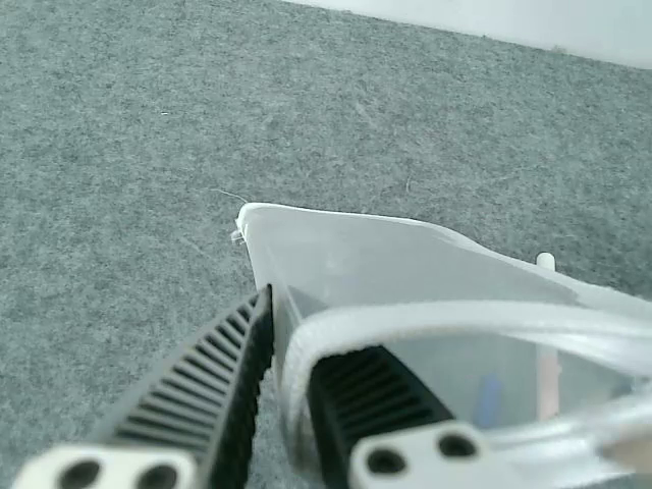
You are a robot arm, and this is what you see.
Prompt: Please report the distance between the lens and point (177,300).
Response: 32.2 centimetres

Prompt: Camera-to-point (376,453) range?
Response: 7.4 centimetres

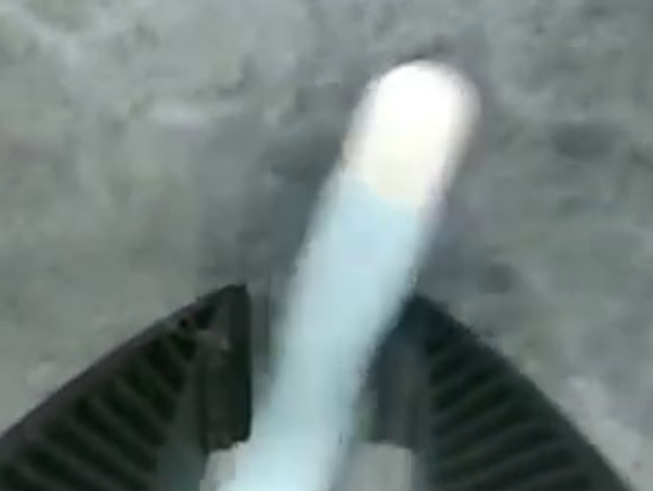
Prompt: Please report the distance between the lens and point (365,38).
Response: 11.6 centimetres

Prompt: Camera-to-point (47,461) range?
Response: 9.9 centimetres

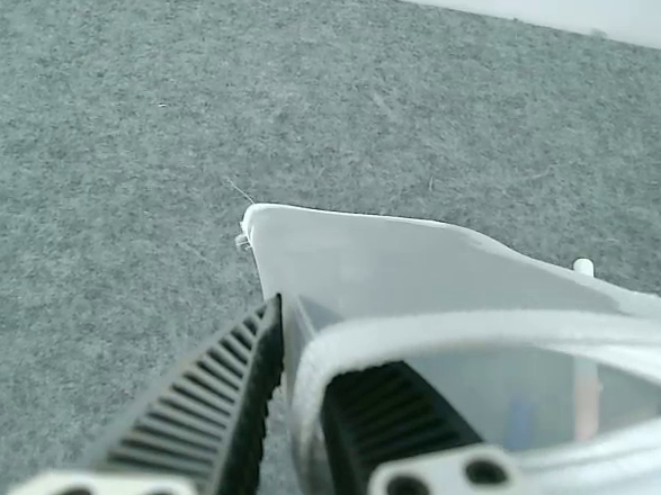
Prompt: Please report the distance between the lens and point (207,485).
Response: 7.8 centimetres

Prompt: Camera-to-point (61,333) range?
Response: 30.9 centimetres

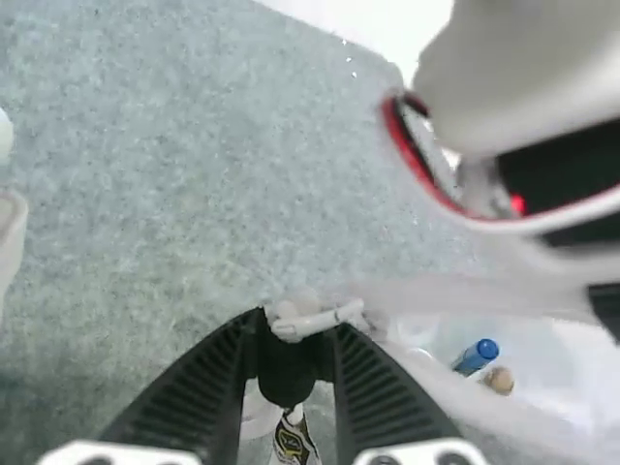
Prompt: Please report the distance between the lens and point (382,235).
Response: 36.2 centimetres

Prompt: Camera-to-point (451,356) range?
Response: 32.6 centimetres

